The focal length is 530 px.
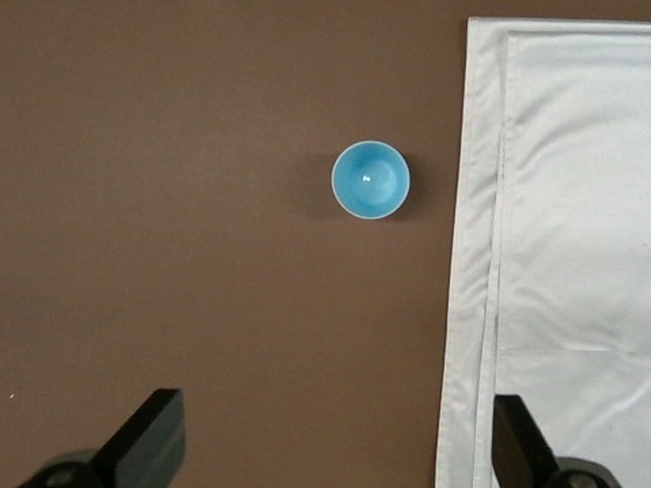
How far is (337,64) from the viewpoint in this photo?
0.59 m

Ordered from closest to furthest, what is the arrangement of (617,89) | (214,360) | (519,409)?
(519,409)
(617,89)
(214,360)

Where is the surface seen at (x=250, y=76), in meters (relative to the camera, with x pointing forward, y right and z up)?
(0.600, -0.084, 0.190)

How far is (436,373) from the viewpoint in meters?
0.60

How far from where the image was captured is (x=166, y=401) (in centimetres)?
14.6

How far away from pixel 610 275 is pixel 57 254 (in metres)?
0.64

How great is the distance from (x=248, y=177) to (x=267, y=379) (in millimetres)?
236

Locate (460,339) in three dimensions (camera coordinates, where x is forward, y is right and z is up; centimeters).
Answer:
(59.5, 15.4, -10.8)

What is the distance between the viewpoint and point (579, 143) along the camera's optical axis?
1.827 ft

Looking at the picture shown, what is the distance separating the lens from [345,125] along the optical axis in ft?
1.94

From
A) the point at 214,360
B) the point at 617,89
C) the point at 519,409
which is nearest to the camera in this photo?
the point at 519,409

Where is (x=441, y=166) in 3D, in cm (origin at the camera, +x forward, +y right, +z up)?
(58.2, 13.0, 8.7)

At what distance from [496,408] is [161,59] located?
58.4cm

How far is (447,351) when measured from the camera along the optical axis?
59.8 centimetres

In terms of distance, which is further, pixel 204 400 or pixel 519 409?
pixel 204 400

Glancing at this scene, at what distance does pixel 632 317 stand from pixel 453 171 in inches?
10.26

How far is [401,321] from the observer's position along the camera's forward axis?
23.74 inches

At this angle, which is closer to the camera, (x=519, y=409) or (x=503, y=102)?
(x=519, y=409)

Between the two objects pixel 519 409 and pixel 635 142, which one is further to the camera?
pixel 635 142

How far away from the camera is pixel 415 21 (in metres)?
0.57

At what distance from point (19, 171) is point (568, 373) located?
2.226 feet

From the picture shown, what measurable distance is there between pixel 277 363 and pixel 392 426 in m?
0.15

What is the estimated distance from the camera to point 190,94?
61.1 cm
